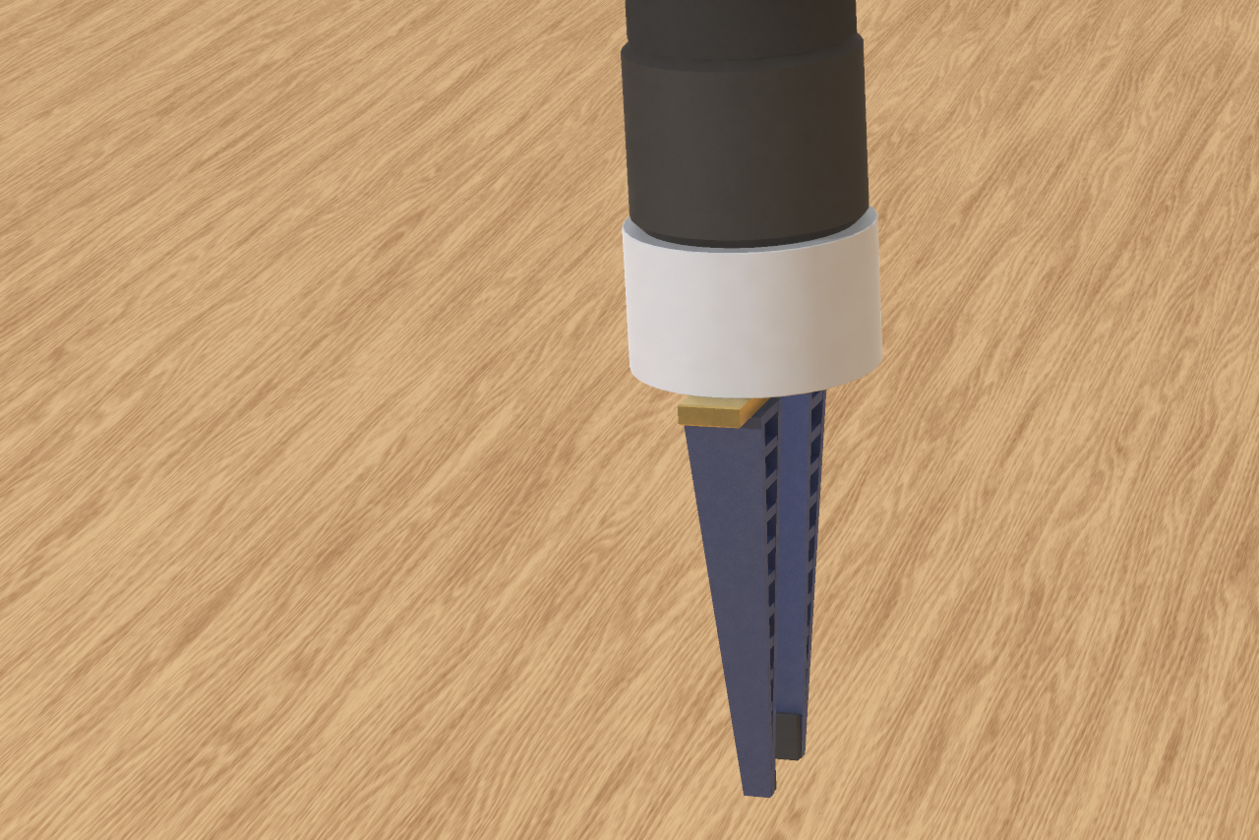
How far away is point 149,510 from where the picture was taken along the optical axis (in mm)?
2095

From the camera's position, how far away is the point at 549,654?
6.264 feet

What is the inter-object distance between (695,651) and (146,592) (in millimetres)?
288

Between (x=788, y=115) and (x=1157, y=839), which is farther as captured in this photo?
(x=1157, y=839)

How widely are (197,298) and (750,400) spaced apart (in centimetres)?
141.6

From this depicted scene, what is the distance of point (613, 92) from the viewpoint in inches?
115.81

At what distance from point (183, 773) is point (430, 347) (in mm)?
626

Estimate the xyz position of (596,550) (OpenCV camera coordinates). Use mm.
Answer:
(-17, 68, 2043)

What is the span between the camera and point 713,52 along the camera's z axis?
104.4cm

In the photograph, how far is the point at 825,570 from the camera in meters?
2.017

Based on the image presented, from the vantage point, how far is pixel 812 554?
1.138 meters

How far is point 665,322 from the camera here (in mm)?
1072

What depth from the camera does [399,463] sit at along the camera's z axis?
216.6 centimetres

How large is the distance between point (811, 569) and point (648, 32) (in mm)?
176

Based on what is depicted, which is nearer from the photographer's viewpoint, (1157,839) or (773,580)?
(773,580)

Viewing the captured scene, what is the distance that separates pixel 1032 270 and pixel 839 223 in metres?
1.466

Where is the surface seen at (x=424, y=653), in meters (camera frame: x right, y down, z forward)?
(-0.100, 0.114, 1.910)

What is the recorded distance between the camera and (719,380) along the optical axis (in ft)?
3.503

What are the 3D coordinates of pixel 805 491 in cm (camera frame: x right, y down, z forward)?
(5.1, 2.1, 112.3)

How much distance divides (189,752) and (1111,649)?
459mm
